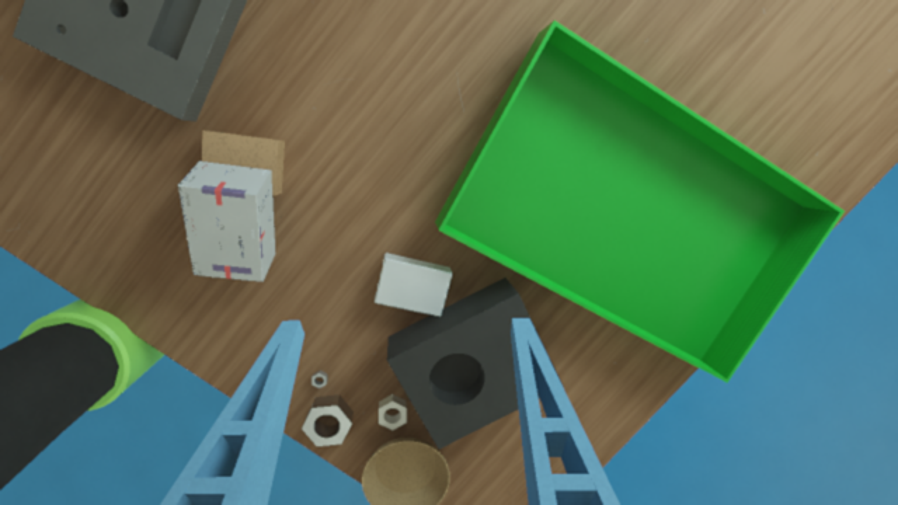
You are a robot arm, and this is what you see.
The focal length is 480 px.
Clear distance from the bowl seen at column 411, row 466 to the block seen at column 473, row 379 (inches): 0.6 inches
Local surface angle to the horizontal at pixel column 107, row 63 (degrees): 0 deg
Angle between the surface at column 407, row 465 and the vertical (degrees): 90 deg
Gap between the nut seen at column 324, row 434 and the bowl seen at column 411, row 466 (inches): 1.2 inches
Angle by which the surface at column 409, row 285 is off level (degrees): 0 deg
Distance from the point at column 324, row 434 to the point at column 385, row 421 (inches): 2.2 inches
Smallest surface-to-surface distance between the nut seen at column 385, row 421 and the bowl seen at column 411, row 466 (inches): 0.3 inches
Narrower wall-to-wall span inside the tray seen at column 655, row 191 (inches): 6.9 inches
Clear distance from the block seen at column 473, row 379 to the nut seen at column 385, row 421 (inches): 0.6 inches
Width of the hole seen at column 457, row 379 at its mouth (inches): 1.9 inches
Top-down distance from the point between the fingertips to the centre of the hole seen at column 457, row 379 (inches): 6.2 inches
